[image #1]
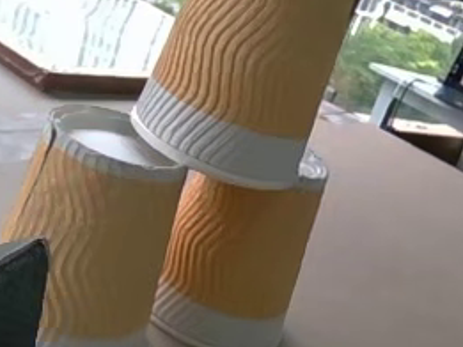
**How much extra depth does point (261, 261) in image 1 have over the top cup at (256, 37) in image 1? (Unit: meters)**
Depth difference is 0.049 metres.

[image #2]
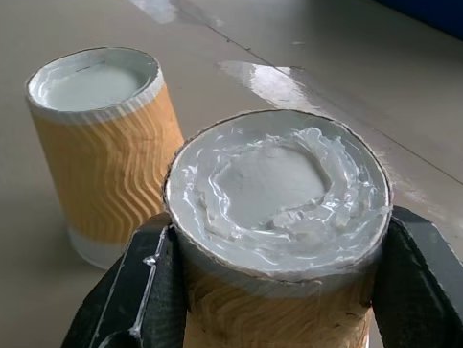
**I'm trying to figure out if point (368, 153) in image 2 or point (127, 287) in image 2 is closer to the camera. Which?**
The nearer one is point (127, 287) in image 2.

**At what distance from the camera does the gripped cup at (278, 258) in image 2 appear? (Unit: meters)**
0.073 metres from the camera.

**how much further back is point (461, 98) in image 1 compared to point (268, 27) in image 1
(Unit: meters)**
That's about 1.265 metres.

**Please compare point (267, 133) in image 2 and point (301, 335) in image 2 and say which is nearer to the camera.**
Point (301, 335) in image 2, I think.

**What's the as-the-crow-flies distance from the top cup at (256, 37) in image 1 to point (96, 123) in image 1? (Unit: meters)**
Estimated: 0.070 metres.

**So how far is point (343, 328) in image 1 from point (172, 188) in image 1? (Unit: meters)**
I get 0.154 metres.

